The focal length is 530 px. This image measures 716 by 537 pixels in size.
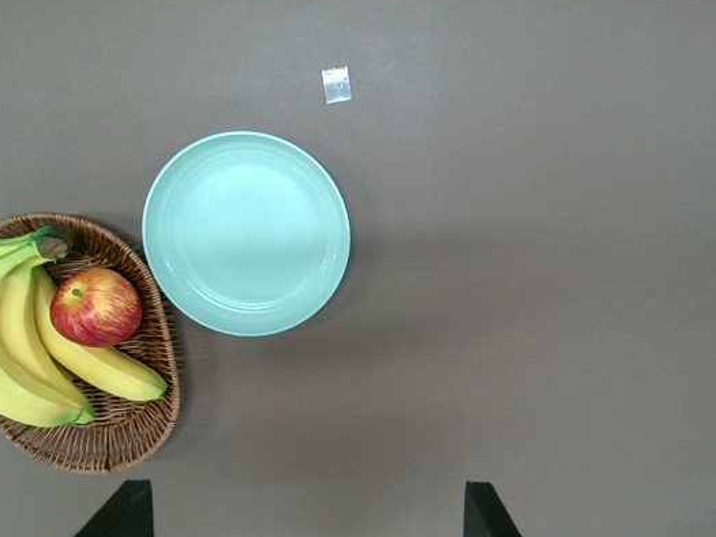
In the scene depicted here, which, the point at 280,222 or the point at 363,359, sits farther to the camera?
the point at 363,359

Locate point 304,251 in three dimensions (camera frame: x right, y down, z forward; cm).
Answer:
(-5.3, -1.6, 52.8)

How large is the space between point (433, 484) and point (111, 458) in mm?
361

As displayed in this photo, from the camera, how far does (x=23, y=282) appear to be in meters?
0.462

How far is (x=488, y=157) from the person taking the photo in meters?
0.519

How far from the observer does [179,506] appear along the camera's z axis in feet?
1.970

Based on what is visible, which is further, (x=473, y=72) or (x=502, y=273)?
(x=502, y=273)

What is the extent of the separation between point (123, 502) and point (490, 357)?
0.484 m

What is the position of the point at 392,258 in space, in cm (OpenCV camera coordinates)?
(3.4, -1.0, 53.9)

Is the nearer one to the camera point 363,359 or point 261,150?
point 261,150

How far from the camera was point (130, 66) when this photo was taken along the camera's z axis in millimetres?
490

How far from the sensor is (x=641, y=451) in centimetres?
60.0

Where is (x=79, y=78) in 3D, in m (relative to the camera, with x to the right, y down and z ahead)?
(-0.259, -0.177, 0.491)

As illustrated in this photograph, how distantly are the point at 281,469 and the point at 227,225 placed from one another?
0.285 meters

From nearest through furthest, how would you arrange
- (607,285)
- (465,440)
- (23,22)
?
1. (23,22)
2. (607,285)
3. (465,440)

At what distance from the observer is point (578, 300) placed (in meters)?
0.555

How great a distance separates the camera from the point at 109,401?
1.815ft

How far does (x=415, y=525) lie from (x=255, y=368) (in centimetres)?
27.1

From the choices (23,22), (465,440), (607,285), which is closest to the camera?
(23,22)

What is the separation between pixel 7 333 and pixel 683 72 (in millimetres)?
665

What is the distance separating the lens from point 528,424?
0.587 metres

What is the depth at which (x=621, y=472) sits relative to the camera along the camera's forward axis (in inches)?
23.82

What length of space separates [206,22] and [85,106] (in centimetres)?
14.0
